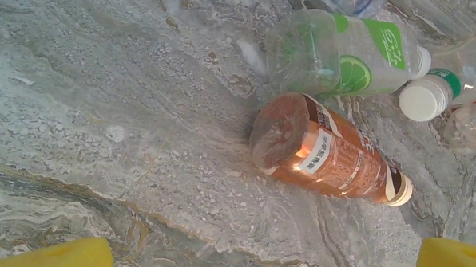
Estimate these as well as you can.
(1) Pulled directly away from the camera, would the white cap located at [426, 96] lead the way ahead of the orange-brown bottle located at [306, 146]?
Solution: yes
(2) If the robot must leave behind whichever item appears nearer the top of the photo, which of the white cap located at [426, 96] or the orange-brown bottle located at [306, 146] does it take?
Solution: the orange-brown bottle
(3) Moving from the orange-brown bottle located at [306, 146] to the white cap located at [426, 96], does the horizontal pixel coordinate increase?
Solution: yes
(4) If the orange-brown bottle located at [306, 146]'s image x-coordinate (increasing rightward) were mistakenly reported using the white cap located at [426, 96]'s, would the value be too large or too small?
Solution: too large
(5) For an observer way out past the orange-brown bottle located at [306, 146] and the white cap located at [426, 96], facing the camera, which would be the background object, the orange-brown bottle located at [306, 146] or the white cap located at [426, 96]?
Solution: the orange-brown bottle
